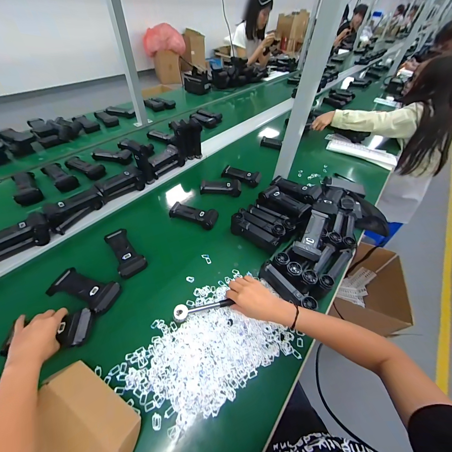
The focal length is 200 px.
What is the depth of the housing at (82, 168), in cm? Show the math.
Endpoints: (64, 162), (105, 175)
Actual span ≈ 17.8 cm
Span in the image = √((105 - 64)² + (175 - 162)²) = 43 px
Depth = focal length × actual span / span in the image = 200 × 17.8 / 43 = 82.8 cm
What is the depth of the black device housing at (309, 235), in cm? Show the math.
Endpoints: (323, 213), (304, 257)
Actual span ≈ 13.1 cm
Span in the image = √((323 - 304)² + (257 - 213)²) = 48 px
Depth = focal length × actual span / span in the image = 200 × 13.1 / 48 = 54.6 cm
